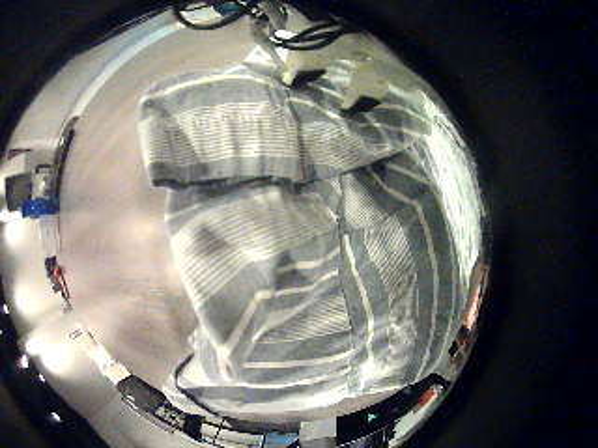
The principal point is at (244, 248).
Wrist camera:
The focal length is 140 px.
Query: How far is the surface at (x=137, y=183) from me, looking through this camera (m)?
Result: 0.113 m.
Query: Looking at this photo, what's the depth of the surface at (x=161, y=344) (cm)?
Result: 14.8 cm.
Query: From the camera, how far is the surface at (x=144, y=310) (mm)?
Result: 142 mm.
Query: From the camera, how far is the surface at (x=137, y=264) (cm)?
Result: 12.9 cm.
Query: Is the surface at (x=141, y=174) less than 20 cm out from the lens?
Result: Yes.
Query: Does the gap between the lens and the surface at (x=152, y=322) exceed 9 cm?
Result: Yes.
